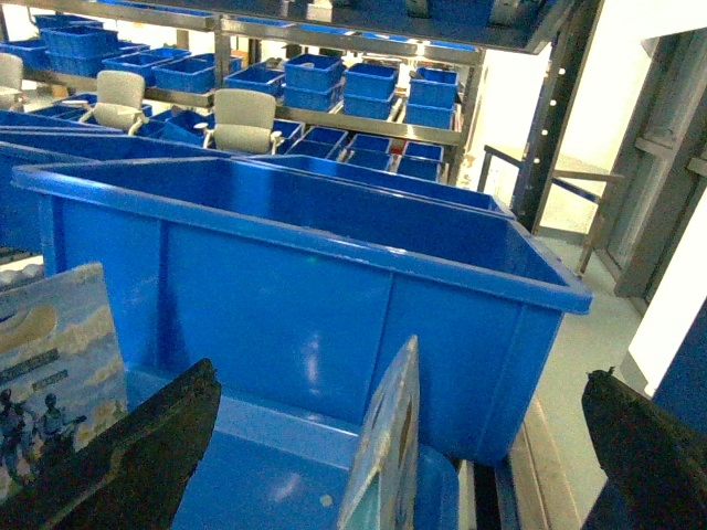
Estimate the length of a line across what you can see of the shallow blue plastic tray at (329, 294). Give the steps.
Real span ≈ 42.9 cm
Endpoints: (41, 213), (545, 356)
Span in the image = √((545 − 41)² + (356 − 213)²) = 524 px
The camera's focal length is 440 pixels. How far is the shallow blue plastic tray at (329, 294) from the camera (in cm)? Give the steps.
Distance = focal length × real span ÷ span in the image = 440 × 42.9 ÷ 524 = 36.0 cm
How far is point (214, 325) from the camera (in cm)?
37.5
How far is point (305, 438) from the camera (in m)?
0.371
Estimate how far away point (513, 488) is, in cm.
34.4
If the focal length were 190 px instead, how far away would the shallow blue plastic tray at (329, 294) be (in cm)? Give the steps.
Distance = focal length × real span ÷ span in the image = 190 × 42.9 ÷ 524 = 15.6 cm
